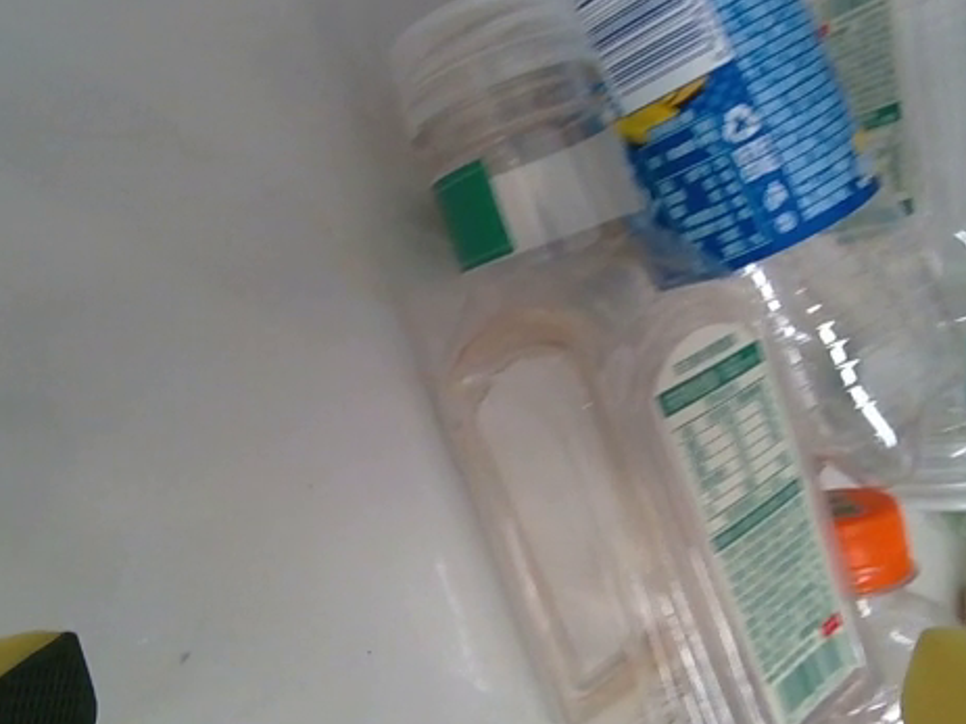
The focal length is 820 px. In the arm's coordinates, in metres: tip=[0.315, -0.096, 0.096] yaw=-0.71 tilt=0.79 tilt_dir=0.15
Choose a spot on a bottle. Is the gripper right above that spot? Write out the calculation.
Bottle: pixel (616, 414)
Spot straight below the gripper: (272, 587)
Offset right in the picture ≈ 0.044 m
Offset up in the picture ≈ 0.032 m
Picture right, in the arm's axes = (cos(yaw), sin(yaw)) = (cos(-0.71), sin(-0.71)) = (0.758, -0.652)
Picture up, in the arm's axes = (-sin(yaw), cos(yaw)) = (0.652, 0.758)
Move = offset right × picture right + offset up × picture up = 0.044 × (0.758, -0.652) + 0.032 × (0.652, 0.758) = (0.054, -0.004) m
New position = tip + move = (0.315, -0.096) + (0.054, -0.004) = (0.369, -0.100) m
Length of the move = √(0.054² + (-0.004)²) = 0.054 m
Lined up (within 0.02 m)? 0.054 ≥ 0.02, so no
